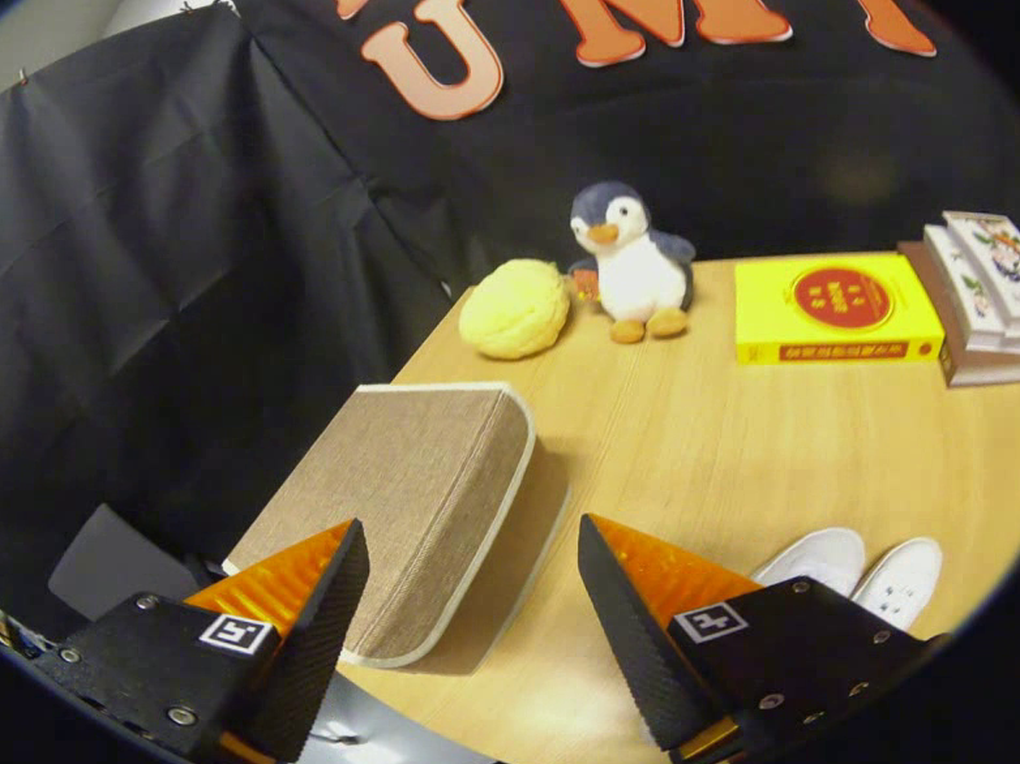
Sweeping the yellow book at column 831, row 309 away from the plush penguin at column 645, row 277 means moving it which way in the image, left or right? right
When the yellow book at column 831, row 309 is dragged toward the photo's centre, which side of it leads, right or left? left
